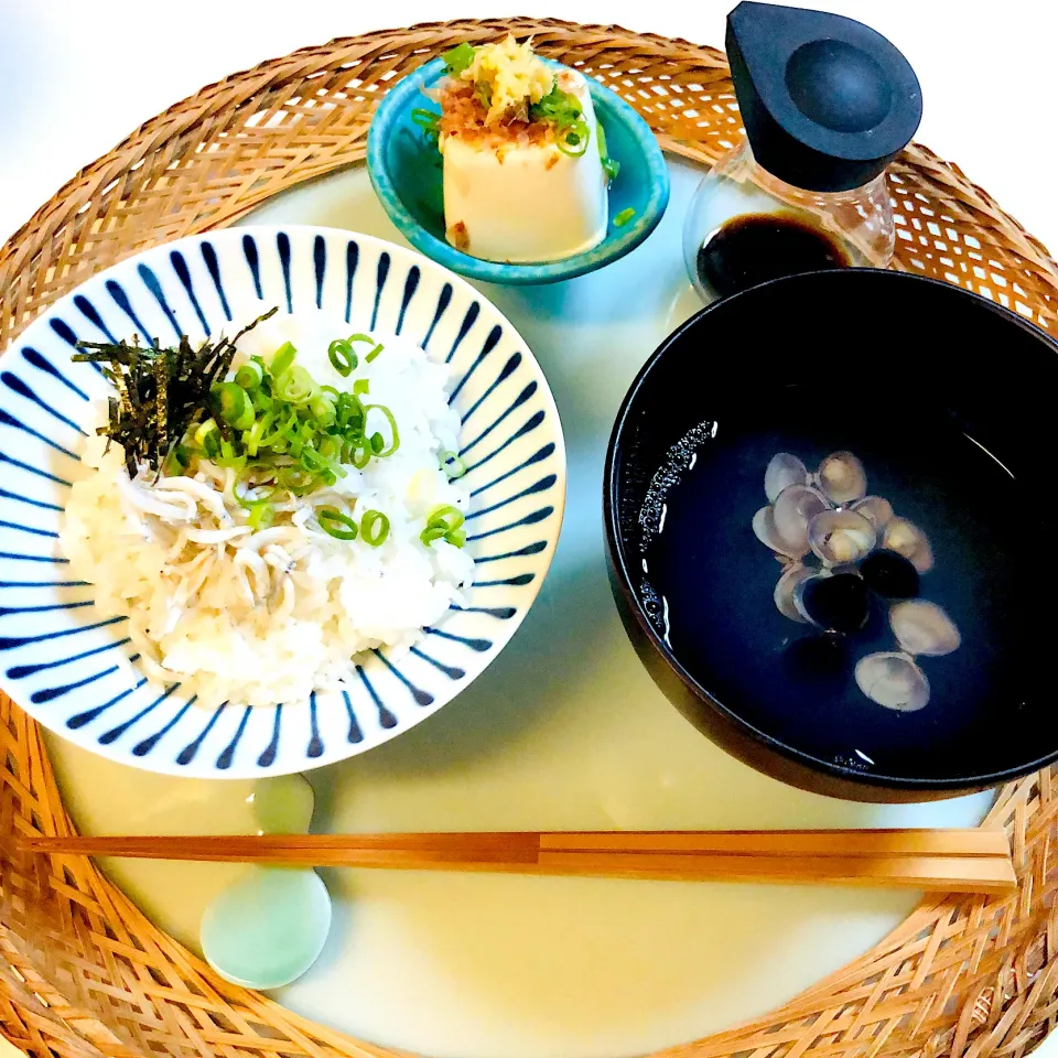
[request] Looking at the picture, what's the actual width of the wooden chopstick at (x=612, y=853)? Answer in a sentence.
[reply] I'd say 0.9 centimetres.
[request] How far should the jaws open to grab the pale green chopstick rest? Tell me briefly.
[reply] 2.5 centimetres
[request] Tell me if the teal ceramic dish is wider than 16 centimetres.
[reply] nope
[request] Edge to edge, how wide is the block of tofu? Tell me briefly.
[reply] Something like 4.4 centimetres.
[request] Figure out whether the clam shell at (x=893, y=681) or the teal ceramic dish is nearer the camera. Answer in a sentence.
[reply] The clam shell is closer.
